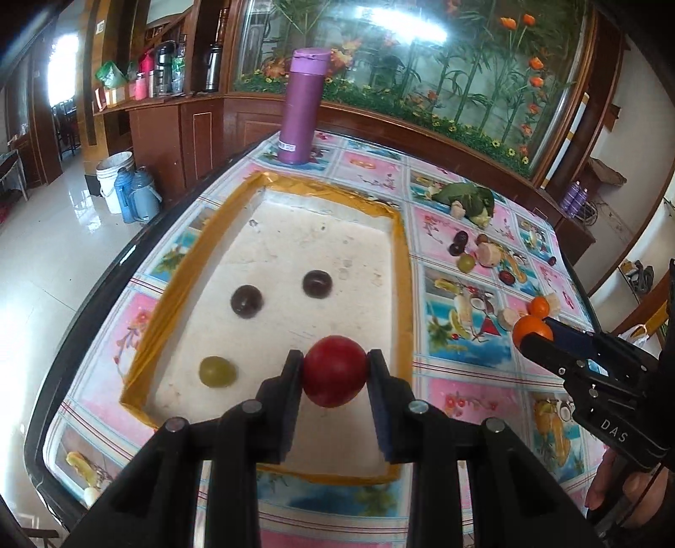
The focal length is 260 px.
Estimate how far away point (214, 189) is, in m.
0.318
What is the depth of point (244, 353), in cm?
19.3
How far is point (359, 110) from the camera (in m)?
1.010
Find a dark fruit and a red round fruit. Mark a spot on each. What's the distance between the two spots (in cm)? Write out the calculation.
Dark fruit: at (247, 299), depth ≈ 20.4 cm
Red round fruit: at (336, 364), depth ≈ 10.3 cm
Gap across the image ≈ 7.5 cm
Depth gap = 20.4 - 10.3 = 10.1 cm
Total distance = sqrt(gap across the image^2 + depth gap^2) = sqrt(7.5^2 + 10.1^2) = 12.6 cm
